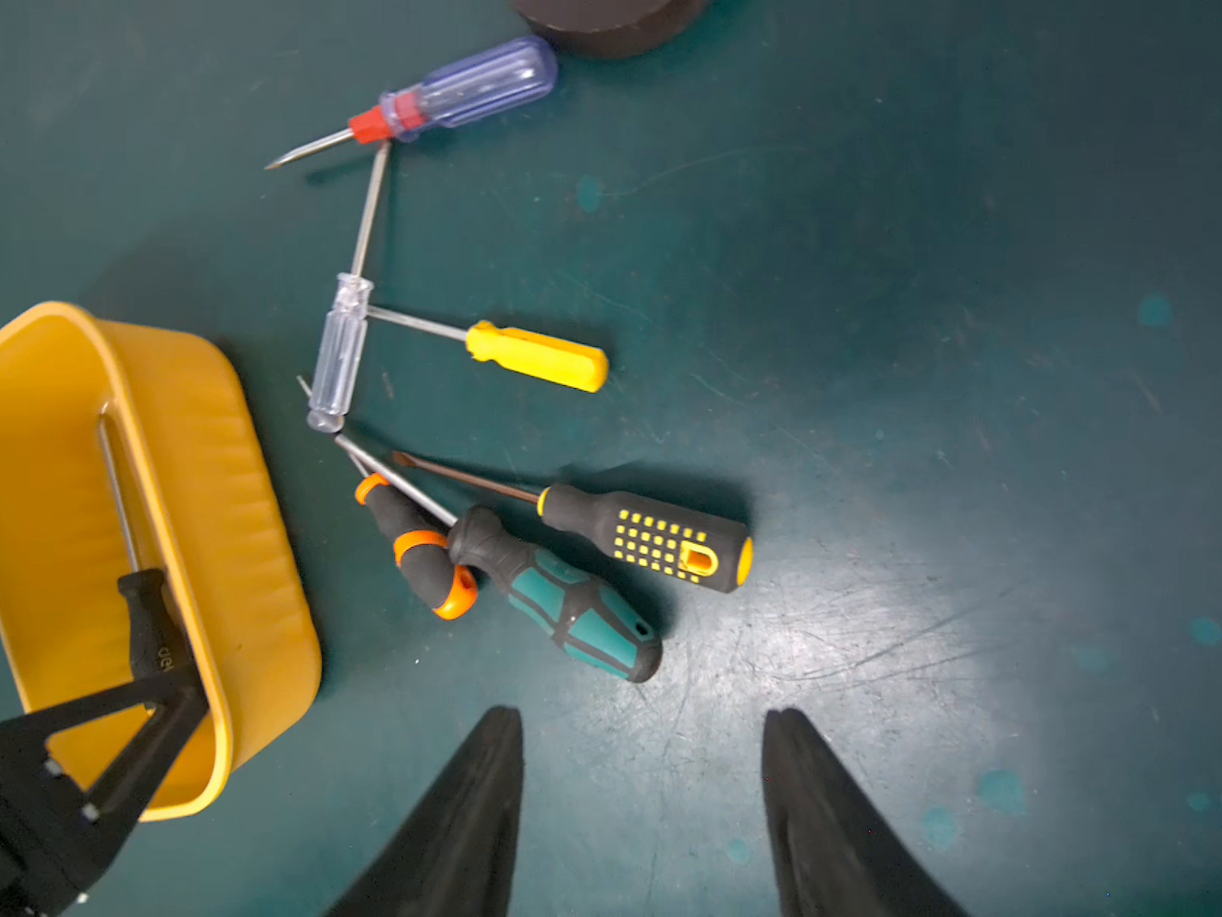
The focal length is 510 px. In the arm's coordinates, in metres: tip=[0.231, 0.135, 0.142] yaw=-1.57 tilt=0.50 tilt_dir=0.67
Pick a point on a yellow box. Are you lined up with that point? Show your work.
Yellow box: at (63, 364)
Where the gripper would land: (725, 573)
Error right in the picture ≈ -0.386 m
Error up in the picture ≈ 0.082 m
Picture right, in the arm's axes = (cos(yaw), sin(yaw)) = (cos(-1.57), sin(-1.57)) = (0.001, -1.000)
Picture up, in the arm's axes = (-sin(yaw), cos(yaw)) = (1.000, 0.001)
Move = error right × picture right + error up × picture up = -0.386 × (0.001, -1.000) + 0.082 × (1.000, 0.001) = (0.082, 0.386) m
Goal = tip + move = (0.231, 0.135) + (0.082, 0.386) = (0.313, 0.521) m
Length of the move = √(0.082² + 0.386²) = 0.395 m
Lined up (within 0.02 m)? 0.395 ≥ 0.02, so no
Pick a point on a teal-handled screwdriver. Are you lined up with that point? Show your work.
Teal-handled screwdriver: at (567, 600)
Where the gripper would land: (725, 573)
Error right in the picture ≈ -0.066 m
Error up in the picture ≈ -0.017 m
Picture right, in the arm's axes = (cos(yaw), sin(yaw)) = (cos(-1.57), sin(-1.57)) = (0.001, -1.000)
Picture up, in the arm's axes = (-sin(yaw), cos(yaw)) = (1.000, 0.001)
Move = error right × picture right + error up × picture up = -0.066 × (0.001, -1.000) + (-0.017) × (1.000, 0.001) = (-0.017, 0.066) m
Goal = tip + move = (0.231, 0.135) + (-0.017, 0.066) = (0.214, 0.201) m
Length of the move = √((-0.017)² + 0.066²) = 0.068 m
Lined up (within 0.02 m)? 0.068 ≥ 0.02, so no
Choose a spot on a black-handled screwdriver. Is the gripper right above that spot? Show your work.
Black-handled screwdriver: at (154, 638)
Where the gripper would land: (725, 573)
Error right in the picture ≈ -0.321 m
Error up in the picture ≈ -0.065 m
Picture right, in the arm's axes = (cos(yaw), sin(yaw)) = (cos(-1.57), sin(-1.57)) = (0.001, -1.000)
Picture up, in the arm's axes = (-sin(yaw), cos(yaw)) = (1.000, 0.001)
Move = error right × picture right + error up × picture up = -0.321 × (0.001, -1.000) + (-0.065) × (1.000, 0.001) = (-0.065, 0.321) m
Goal = tip + move = (0.231, 0.135) + (-0.065, 0.321) = (0.166, 0.456) m
Length of the move = √((-0.065)² + 0.321²) = 0.328 m
Lined up (within 0.02 m)? 0.328 ≥ 0.02, so no
